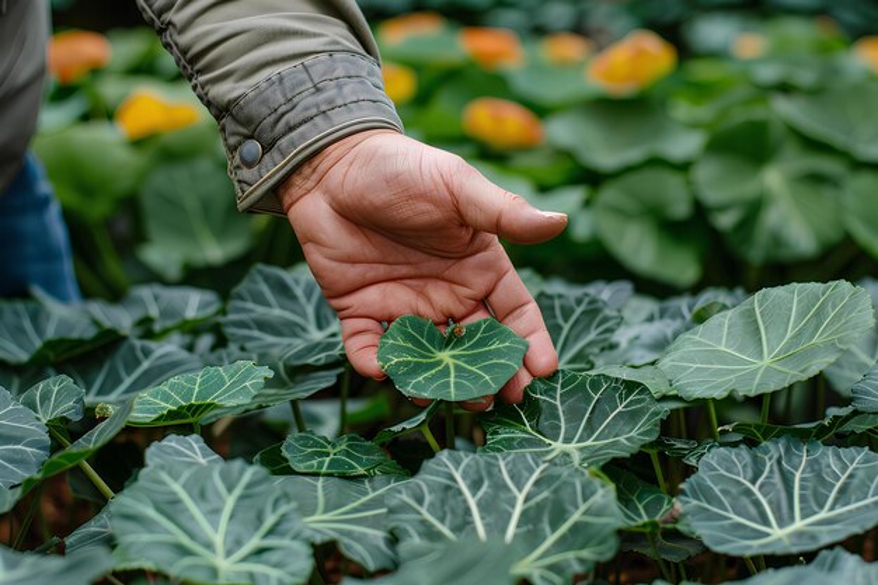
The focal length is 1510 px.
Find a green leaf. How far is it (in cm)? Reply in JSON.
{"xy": [770, 340], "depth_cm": 83.7}
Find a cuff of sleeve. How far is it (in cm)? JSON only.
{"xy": [300, 121], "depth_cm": 91.4}
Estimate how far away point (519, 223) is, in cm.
81.6
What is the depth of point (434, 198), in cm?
86.0
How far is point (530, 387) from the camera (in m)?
0.84
